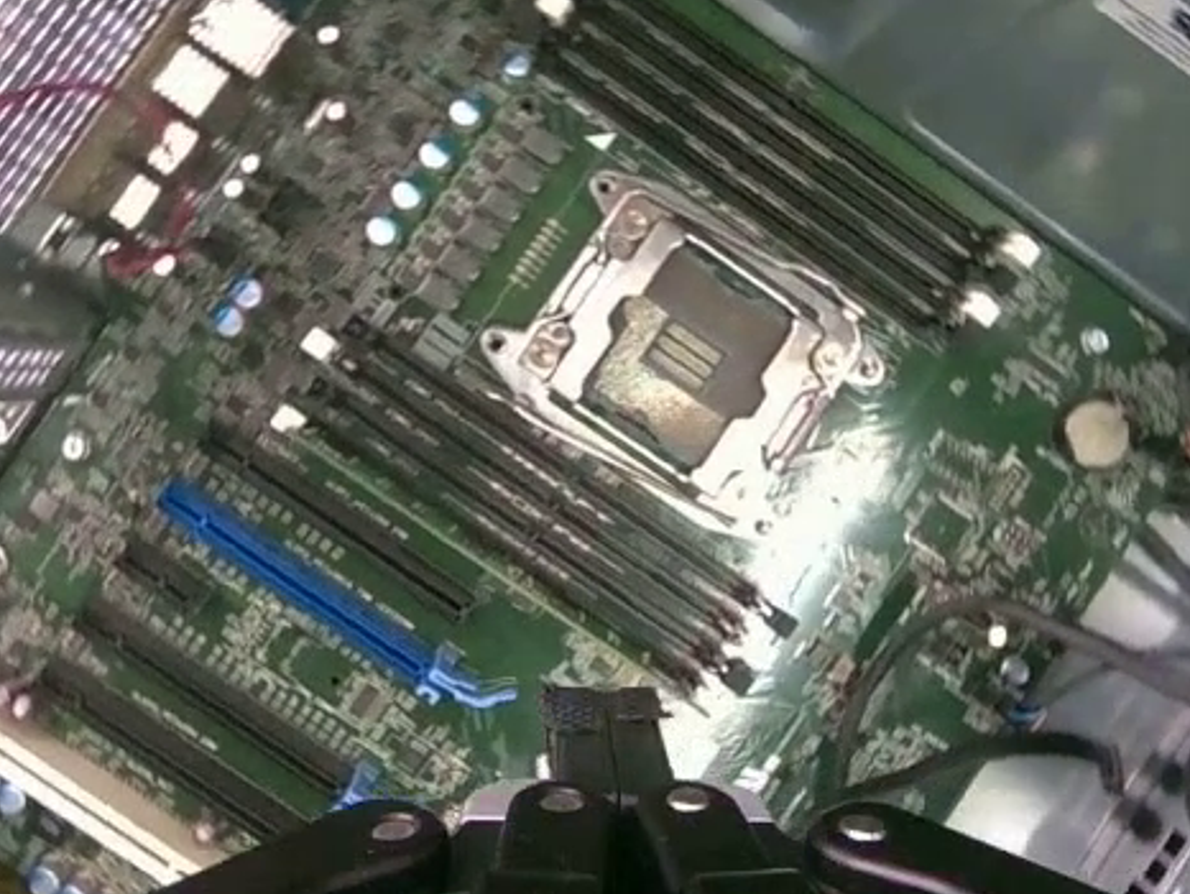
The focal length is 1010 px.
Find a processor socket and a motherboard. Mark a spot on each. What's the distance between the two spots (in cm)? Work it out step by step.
Processor socket: at (685, 353), depth ≈ 29.8 cm
Motherboard: at (565, 351), depth ≈ 29.4 cm
Offset across the image ≈ 3.6 cm
Depth offset = 29.8 − 29.4 = 0.4 cm
Distance = √(offset across the image² + depth offset²) = √(3.6² + 0.4²) = 3.6 cm
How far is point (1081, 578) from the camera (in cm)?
30.5
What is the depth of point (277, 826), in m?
0.288
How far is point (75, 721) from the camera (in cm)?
29.0
